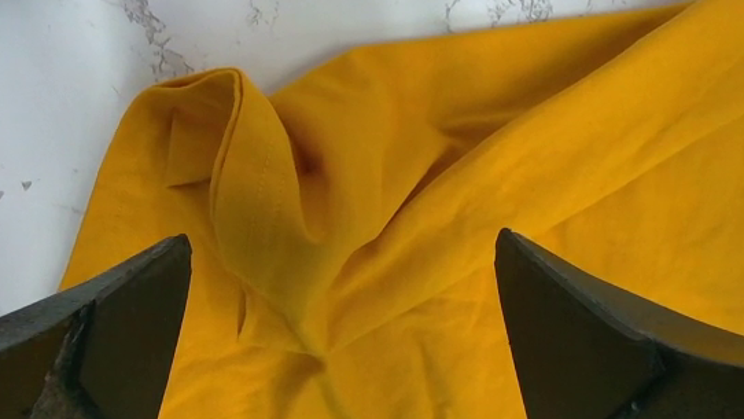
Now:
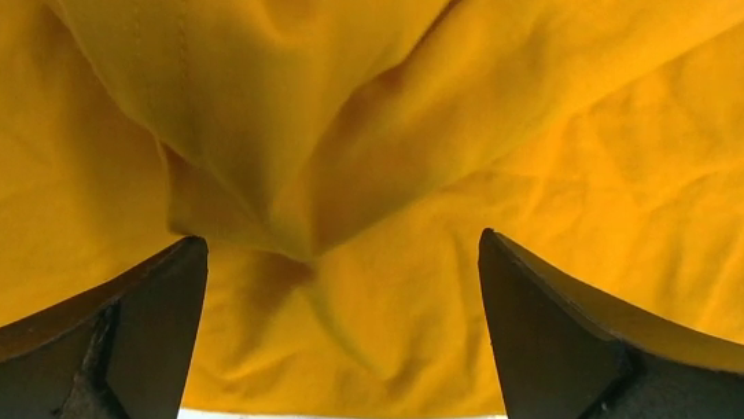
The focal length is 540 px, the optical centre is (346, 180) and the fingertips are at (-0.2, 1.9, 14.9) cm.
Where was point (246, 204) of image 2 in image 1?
[284, 319]
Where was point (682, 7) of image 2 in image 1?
[548, 198]
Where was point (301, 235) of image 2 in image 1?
[318, 339]
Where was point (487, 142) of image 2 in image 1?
[434, 280]
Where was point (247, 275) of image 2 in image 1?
[279, 369]
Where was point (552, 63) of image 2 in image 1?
[469, 234]
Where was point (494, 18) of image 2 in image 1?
[432, 208]
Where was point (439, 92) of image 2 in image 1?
[401, 252]
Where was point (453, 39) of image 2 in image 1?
[408, 221]
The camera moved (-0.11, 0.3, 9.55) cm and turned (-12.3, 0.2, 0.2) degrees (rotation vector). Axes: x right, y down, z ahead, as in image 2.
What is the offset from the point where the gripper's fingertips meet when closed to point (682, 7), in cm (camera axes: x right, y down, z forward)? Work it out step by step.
Same point in image 1: (548, 198)
Lens distortion: small
With the camera's turn undone = (548, 198) rotated by (12.3, -0.2, -0.2) degrees = (549, 80)
Shift in x = 549 - 682 = -133 px
Pixels from centre = 549 - 346 = 203 px
Depth = (focal length * move right - pixels from centre * move ahead) / shift = (540 * (-0.11) - 203 * 9.55) / (-133) = (-59.4 - 1938.65) / (-133) = -1998.05 / (-133) = 15.0 cm
Right of the camera ~ 9.5 cm
Down from the camera ~ -4.9 cm
Offset = (right, down, depth) - fingertips = (9.5, -4.9, 15.0) - (-0.2, 1.9, 14.9) = (9.7, -6.8, 0.1) cm
Between the fingers? no
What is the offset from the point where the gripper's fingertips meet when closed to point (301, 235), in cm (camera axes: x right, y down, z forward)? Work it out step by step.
Same point in image 1: (318, 339)
Lens distortion: small, but the point shifts too little to triangulate reliably
Depth by eye ~ 13.3 cm
Right of the camera = (x - centre x) * depth / focal length = (301 - 346) * 13.3 / 540 = -1.1 cm
Down from the camera = (y - centre y) * depth / focal length = (235 - 180) * 13.3 / 540 = 1.4 cm
Offset = (right, down, depth) - fingertips = (-1.1, 1.4, 13.3) - (-0.2, 1.9, 14.9) = (-0.9, -0.5, -1.6) cm
Between the fingers? maybe
